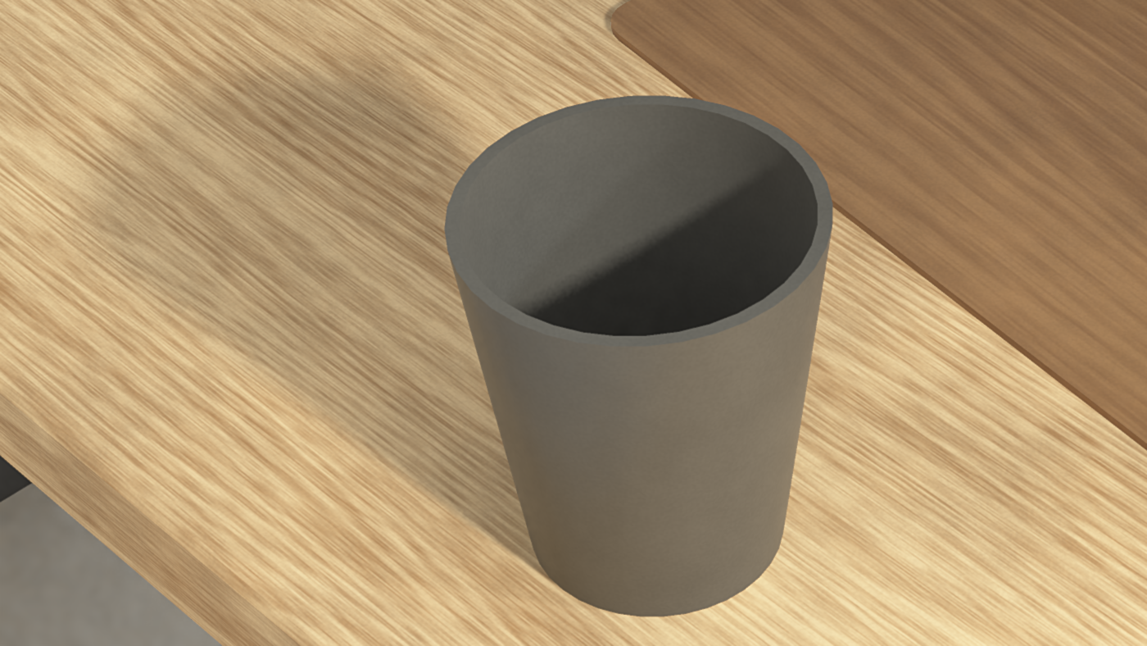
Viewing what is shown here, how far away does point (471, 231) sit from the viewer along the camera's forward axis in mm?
783

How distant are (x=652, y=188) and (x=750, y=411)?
64mm

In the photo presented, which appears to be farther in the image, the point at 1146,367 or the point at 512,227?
the point at 1146,367

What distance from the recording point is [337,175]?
0.925 metres

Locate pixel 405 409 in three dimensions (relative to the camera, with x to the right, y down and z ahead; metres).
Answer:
(-0.038, 0.019, 0.862)

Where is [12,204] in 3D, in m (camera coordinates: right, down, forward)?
(-0.134, -0.028, 0.924)

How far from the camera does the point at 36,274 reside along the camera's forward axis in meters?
0.904

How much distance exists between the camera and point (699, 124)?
31.44 inches

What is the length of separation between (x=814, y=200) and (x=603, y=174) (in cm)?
5.4

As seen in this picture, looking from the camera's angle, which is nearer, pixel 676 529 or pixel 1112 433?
pixel 676 529

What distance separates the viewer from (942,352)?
86.6cm

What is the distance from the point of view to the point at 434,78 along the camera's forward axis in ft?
3.121

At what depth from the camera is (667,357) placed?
74.6 centimetres

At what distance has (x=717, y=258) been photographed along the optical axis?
815 mm

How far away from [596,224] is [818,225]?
0.064 m

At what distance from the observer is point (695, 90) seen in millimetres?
938

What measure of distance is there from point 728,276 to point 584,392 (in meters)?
0.071

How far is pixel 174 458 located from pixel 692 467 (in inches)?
5.45

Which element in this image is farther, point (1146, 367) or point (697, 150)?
point (1146, 367)

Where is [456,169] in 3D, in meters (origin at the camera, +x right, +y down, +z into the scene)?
(-0.028, -0.037, 0.924)

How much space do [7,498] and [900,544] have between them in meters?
1.457
